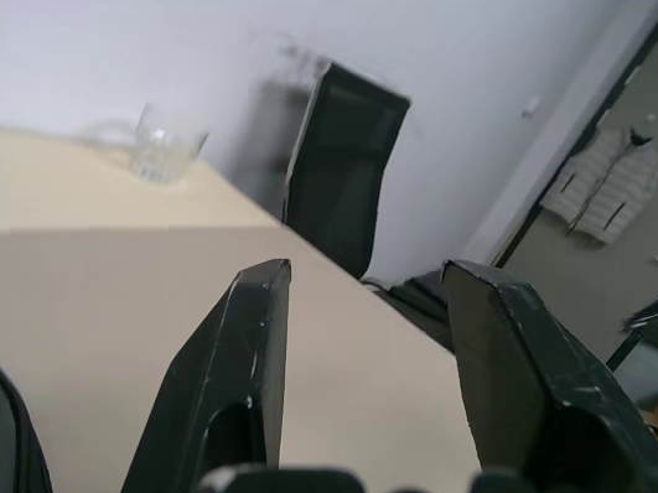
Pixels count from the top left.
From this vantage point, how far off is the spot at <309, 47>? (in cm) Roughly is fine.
86 cm.

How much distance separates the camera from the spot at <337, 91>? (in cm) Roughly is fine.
86 cm.

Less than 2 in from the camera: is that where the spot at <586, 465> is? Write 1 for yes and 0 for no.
0

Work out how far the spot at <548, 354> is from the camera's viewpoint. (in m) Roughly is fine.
0.07 m.

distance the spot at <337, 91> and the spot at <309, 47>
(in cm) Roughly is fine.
9 cm.

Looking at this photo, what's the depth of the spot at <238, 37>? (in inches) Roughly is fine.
30 in.

